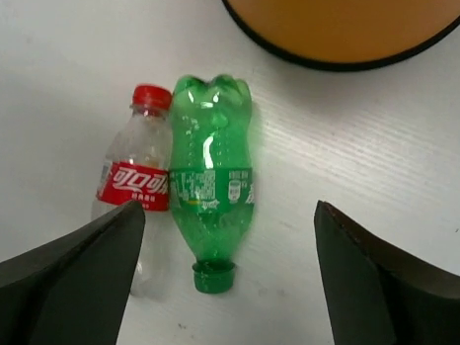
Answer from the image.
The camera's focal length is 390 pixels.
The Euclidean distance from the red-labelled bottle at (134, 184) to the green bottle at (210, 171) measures 2.2 inches.
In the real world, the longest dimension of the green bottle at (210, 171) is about 6.1 inches.
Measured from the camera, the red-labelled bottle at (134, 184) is 10.7 inches away.
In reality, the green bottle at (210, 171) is 2.4 inches wide.
